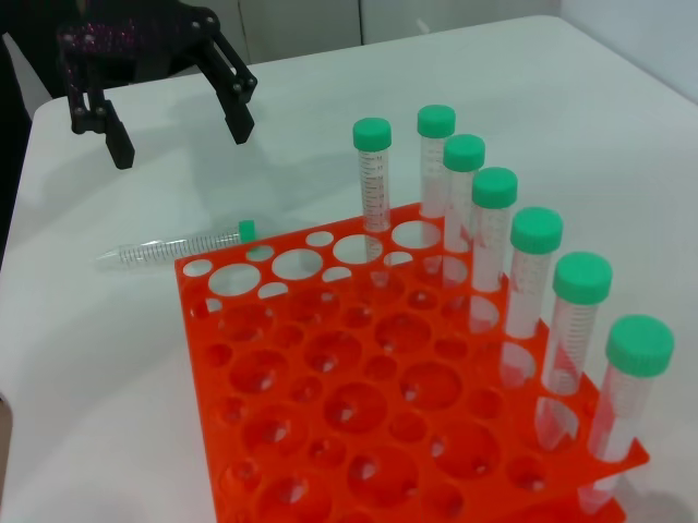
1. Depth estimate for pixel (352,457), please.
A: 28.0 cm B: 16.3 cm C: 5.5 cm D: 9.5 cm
A
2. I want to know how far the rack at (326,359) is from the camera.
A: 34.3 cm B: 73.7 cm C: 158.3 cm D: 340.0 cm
A
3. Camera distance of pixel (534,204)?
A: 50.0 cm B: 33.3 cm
A
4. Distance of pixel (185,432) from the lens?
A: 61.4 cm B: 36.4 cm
B
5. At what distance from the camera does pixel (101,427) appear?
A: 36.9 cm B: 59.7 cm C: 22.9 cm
A
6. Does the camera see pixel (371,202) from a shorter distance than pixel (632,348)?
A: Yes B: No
B
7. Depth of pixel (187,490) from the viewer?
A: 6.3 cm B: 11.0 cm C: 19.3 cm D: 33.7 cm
D
